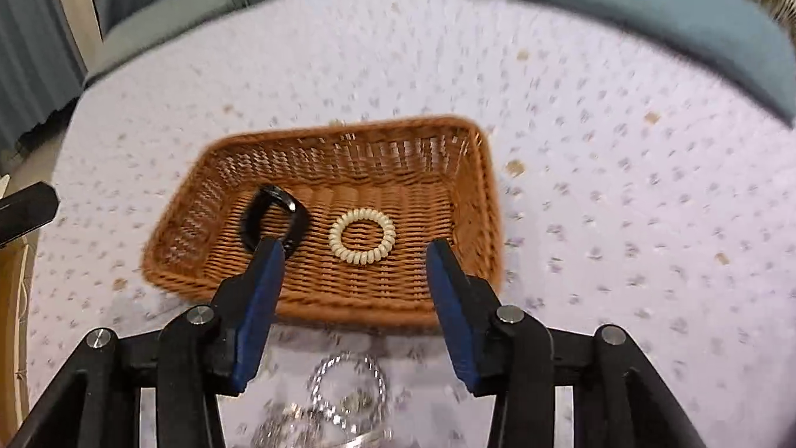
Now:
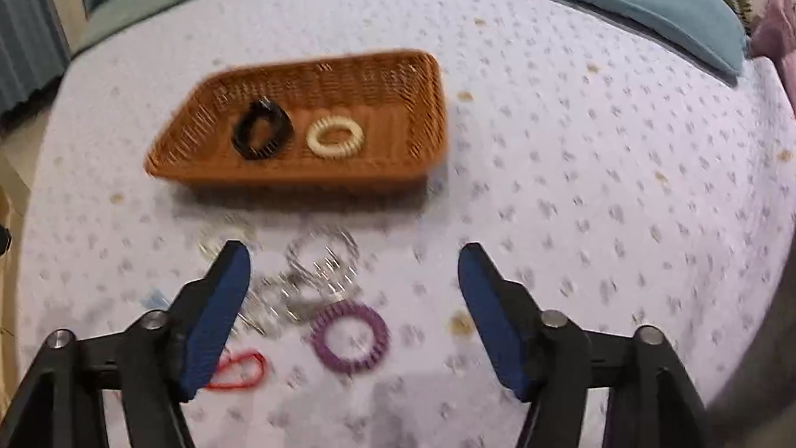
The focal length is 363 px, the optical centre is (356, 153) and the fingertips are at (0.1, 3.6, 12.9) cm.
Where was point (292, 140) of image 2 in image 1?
[310, 234]
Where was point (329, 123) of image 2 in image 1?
[354, 215]
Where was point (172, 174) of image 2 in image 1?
[170, 285]
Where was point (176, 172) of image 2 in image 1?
[174, 283]
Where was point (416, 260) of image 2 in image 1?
[454, 399]
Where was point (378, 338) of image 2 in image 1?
out of view
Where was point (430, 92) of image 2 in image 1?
[479, 182]
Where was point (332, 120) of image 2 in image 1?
[357, 212]
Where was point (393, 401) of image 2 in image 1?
out of view
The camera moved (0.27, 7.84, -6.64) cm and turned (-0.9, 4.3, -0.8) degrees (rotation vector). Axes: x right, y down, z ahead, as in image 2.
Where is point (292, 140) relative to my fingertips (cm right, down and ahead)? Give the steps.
In image 1: (310, 234)
Lens distortion: small
Corrected for the turn = (310, 234) rotated by (0.9, -4.3, 0.8) degrees = (281, 228)
Parallax in y = 228 − 140 = 88 px
Pixels from centre = 228 − 153 = 75 px
Depth = (focal length × move down − pixels from centre × move ahead) ÷ parallax = (363 × 7.84 − 75 × (-6.64)) ÷ 88 = (2845.92 − (-498)) ÷ 88 = 3343.92 ÷ 88 = 38.0 cm
Right of the camera = (x − centre x) × depth ÷ focal length = (292 − 356) × 38.0 ÷ 363 = -6.7 cm
Down from the camera = (y − centre y) × depth ÷ focal length = (140 − 153) × 38.0 ÷ 363 = -1.4 cm
Offset = (right, down, depth) − fingertips = (-6.7, -1.4, 38.0) − (0.1, 3.6, 12.9) = (-6.8, -5.0, 25.1) cm
Between the fingers? no
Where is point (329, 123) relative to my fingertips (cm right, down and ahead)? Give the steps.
In image 1: (354, 215)
Lens distortion: small
Corrected for the turn = (354, 215) rotated by (0.9, -4.3, 0.8) degrees = (326, 209)
Parallax in y = 209 − 123 = 86 px
Pixels from centre = 209 − 153 = 56 px
Depth = (focal length × move down − pixels from centre × move ahead) ÷ parallax = (363 × 7.84 − 56 × (-6.64)) ÷ 86 = (2845.92 − (-371.84)) ÷ 86 = 3217.76 ÷ 86 = 37.4 cm
Right of the camera = (x − centre x) × depth ÷ focal length = (329 − 356) × 37.4 ÷ 363 = -2.8 cm
Down from the camera = (y − centre y) × depth ÷ focal length = (123 − 153) × 37.4 ÷ 363 = -3.1 cm
Offset = (right, down, depth) − fingertips = (-2.8, -3.1, 37.4) − (0.1, 3.6, 12.9) = (-2.9, -6.7, 24.5) cm
Between the fingers? no
